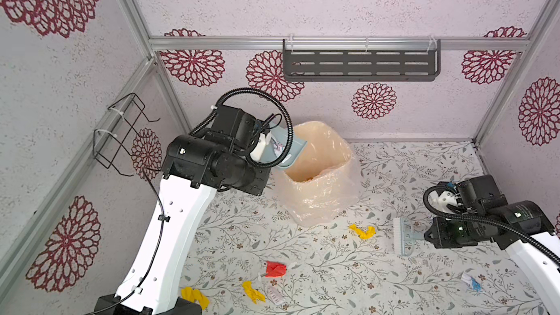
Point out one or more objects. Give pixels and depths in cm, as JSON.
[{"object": "white pink scrap near yellow", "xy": [275, 294], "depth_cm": 85.2}, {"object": "blue white scrap", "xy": [469, 279], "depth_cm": 87.3}, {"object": "red paper scrap small", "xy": [272, 269], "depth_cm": 89.1}]
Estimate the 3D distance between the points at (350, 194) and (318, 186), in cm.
10.7
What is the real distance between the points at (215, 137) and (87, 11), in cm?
55.4
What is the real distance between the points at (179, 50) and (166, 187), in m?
0.732
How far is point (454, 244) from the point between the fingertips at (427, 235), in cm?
10.4
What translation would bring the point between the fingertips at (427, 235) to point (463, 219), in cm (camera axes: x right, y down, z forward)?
2.8, -6.2, -13.1
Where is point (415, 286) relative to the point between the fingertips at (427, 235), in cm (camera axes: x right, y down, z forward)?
0.8, 17.4, 12.7
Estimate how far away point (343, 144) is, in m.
0.871
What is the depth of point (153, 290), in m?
0.390
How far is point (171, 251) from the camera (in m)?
0.403
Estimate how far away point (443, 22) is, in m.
0.914
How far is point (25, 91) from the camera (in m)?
0.565
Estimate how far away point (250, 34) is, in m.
0.932
